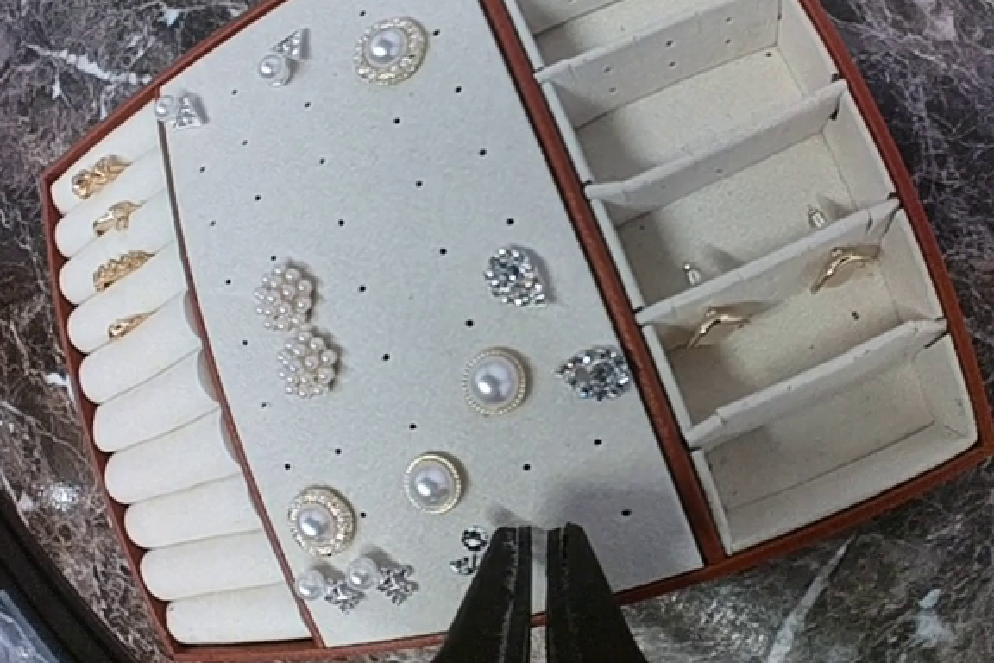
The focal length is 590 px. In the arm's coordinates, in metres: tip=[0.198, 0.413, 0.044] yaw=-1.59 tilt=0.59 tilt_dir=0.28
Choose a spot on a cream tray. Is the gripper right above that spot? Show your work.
Cream tray: pixel (573, 94)
Going straight down, the gripper lands at: (546, 534)
Offset right in the image ~ 0.004 m
Offset up in the image ~ 0.085 m
Image right, in the arm's axes = (cos(yaw), sin(yaw)) = (cos(-1.59), sin(-1.59)) = (-0.019, -1.000)
Image up, in the arm's axes = (-sin(yaw), cos(yaw)) = (1.000, -0.019)
Move = offset right * image right + offset up * image up = 0.004 * (-0.019, -1.000) + 0.085 * (1.000, -0.019) = (0.085, -0.006) m
Target = tip + move = (0.198, 0.413) + (0.085, -0.006) = (0.283, 0.407) m
Length of the move = sqrt(0.085**2 + (-0.006)**2) = 0.085 m
Lined up (within 0.02 m)? 0.085 >= 0.02, so no
